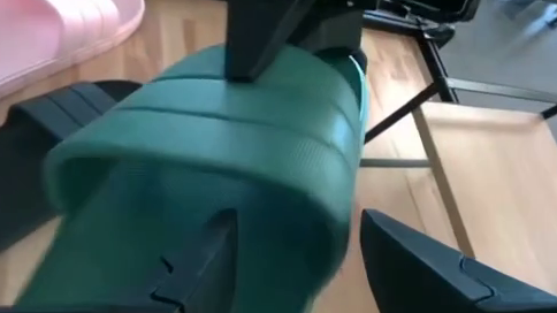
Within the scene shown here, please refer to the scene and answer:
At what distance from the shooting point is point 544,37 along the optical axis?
3077 millimetres

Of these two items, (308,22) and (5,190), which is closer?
(308,22)

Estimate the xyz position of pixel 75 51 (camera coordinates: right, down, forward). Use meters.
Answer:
(-0.206, -0.107, 0.376)

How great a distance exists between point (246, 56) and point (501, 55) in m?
3.058

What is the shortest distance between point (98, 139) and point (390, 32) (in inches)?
25.47

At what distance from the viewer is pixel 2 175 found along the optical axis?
0.965ft

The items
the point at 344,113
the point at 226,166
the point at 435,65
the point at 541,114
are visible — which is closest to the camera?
the point at 226,166

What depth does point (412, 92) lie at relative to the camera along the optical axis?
2.010 ft

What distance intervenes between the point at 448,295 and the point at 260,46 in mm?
102

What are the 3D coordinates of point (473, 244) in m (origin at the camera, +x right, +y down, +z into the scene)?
(0.158, 0.071, 0.302)

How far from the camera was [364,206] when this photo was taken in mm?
466

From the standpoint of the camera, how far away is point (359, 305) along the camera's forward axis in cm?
40.2

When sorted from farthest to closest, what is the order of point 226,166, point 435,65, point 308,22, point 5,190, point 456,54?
1. point 456,54
2. point 435,65
3. point 5,190
4. point 308,22
5. point 226,166

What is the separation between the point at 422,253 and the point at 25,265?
324mm

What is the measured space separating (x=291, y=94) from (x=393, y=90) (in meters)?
0.503

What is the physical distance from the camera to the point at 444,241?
49.6cm

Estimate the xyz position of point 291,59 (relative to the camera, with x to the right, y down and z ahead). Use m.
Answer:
(0.005, -0.038, 0.148)

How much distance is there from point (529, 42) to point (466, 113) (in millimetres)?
3233

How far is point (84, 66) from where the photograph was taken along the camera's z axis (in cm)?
39.2

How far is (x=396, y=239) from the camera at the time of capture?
0.274 feet

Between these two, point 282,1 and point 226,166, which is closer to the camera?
point 226,166

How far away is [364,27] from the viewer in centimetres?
63.6

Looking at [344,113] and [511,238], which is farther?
[511,238]
